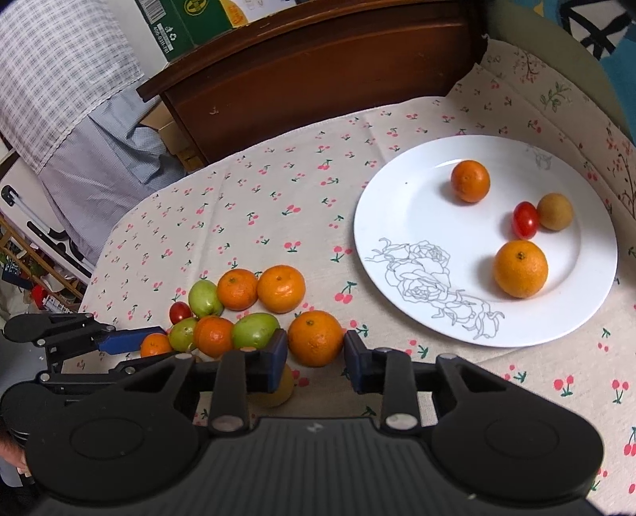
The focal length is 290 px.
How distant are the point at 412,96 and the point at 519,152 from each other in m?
0.179

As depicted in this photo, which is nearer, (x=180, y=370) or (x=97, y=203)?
(x=180, y=370)

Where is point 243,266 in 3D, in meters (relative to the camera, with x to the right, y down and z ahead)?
(-0.060, 0.000, 0.246)

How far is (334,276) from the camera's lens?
0.209 meters

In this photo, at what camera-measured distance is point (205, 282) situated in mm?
218

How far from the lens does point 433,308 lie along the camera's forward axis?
154mm

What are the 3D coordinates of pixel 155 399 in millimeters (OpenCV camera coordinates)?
(-39, 33, 60)

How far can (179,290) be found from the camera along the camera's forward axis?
10.05 inches

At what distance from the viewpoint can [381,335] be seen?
0.170 meters

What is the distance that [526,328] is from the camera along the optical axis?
0.125 m

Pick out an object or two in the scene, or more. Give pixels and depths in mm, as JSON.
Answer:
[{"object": "plate", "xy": [402, 190], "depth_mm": 226}]

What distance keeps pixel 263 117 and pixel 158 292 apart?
0.273 metres

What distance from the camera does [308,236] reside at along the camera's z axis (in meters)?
0.240

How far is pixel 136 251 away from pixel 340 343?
1.028 feet

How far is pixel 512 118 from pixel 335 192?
20.4 cm

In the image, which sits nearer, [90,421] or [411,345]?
[90,421]

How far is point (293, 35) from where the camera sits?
274 mm
